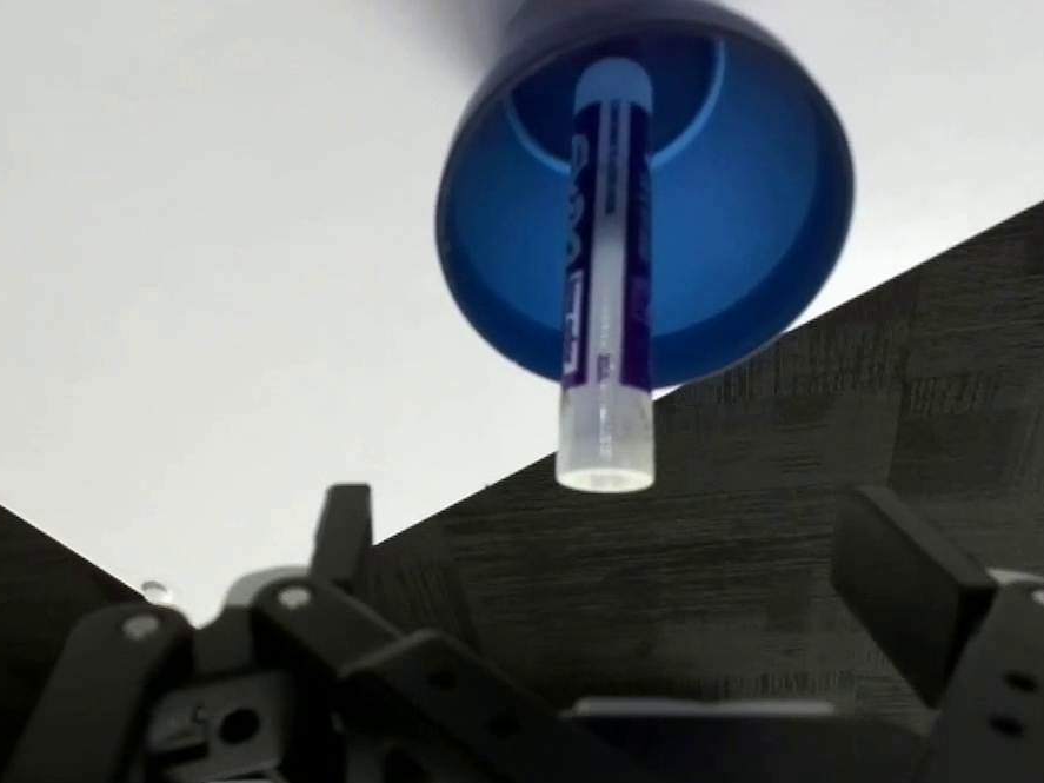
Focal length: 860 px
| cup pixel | (739, 246) |
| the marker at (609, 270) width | 0.017 m |
